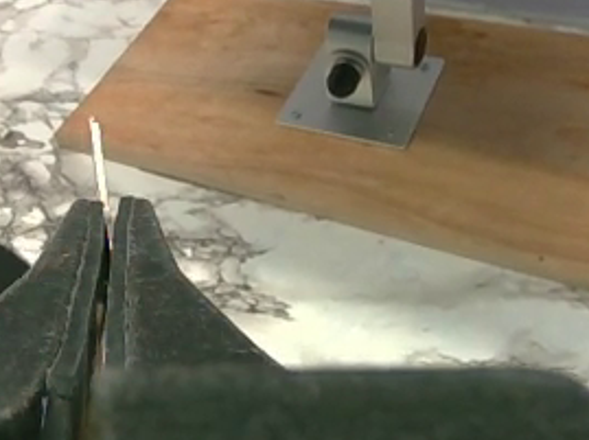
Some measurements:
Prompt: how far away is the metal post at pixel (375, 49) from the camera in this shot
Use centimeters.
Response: 60.5

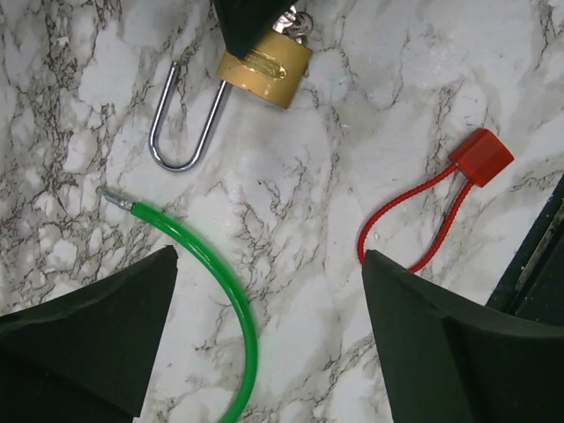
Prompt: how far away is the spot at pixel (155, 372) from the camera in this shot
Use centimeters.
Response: 32.8

